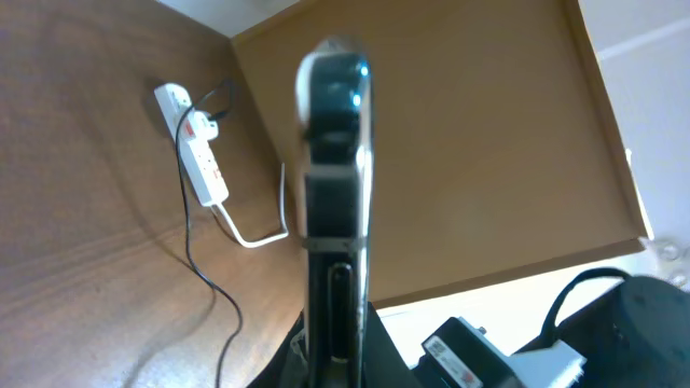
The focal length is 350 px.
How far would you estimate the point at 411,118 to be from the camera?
880 millimetres

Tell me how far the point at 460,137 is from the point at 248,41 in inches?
24.31

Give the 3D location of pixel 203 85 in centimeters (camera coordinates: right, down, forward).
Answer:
(-29.4, -22.5, 71.8)

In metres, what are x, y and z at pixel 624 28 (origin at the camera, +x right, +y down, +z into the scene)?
(1.585, -0.945, 1.969)

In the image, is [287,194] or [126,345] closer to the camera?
[126,345]

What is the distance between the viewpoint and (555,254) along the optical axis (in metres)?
0.853

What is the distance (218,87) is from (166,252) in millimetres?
441

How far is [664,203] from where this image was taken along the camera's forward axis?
6.977 feet

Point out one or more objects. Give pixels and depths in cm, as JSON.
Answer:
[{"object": "phone", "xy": [335, 184], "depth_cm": 5.4}, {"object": "socket", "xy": [194, 151], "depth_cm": 56.5}]

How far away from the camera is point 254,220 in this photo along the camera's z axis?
0.730 m

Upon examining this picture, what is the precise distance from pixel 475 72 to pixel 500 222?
370 millimetres

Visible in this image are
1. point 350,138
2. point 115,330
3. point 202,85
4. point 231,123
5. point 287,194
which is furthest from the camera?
point 287,194

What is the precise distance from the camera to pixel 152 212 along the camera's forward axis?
1.546 feet

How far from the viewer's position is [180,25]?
0.711 metres

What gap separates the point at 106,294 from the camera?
0.371m

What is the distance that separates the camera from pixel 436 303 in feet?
3.000

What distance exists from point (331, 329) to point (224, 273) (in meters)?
0.558

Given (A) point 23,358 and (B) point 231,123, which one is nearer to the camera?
(A) point 23,358
